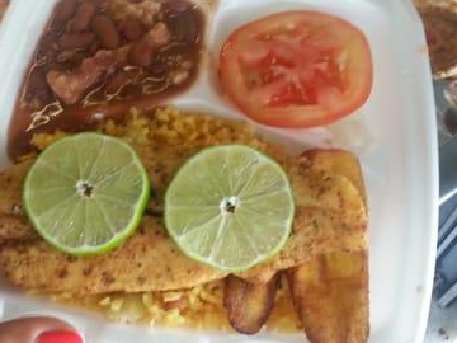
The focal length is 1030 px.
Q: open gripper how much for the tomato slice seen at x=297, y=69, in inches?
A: around 2.8 in
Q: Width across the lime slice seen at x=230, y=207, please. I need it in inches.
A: around 2.0 in
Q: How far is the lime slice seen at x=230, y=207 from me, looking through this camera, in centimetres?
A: around 43.2 cm
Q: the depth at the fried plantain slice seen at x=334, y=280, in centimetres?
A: around 43.4 cm
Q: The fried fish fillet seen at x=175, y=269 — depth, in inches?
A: around 16.9 in
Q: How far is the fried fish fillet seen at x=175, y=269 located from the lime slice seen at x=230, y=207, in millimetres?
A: around 34 mm
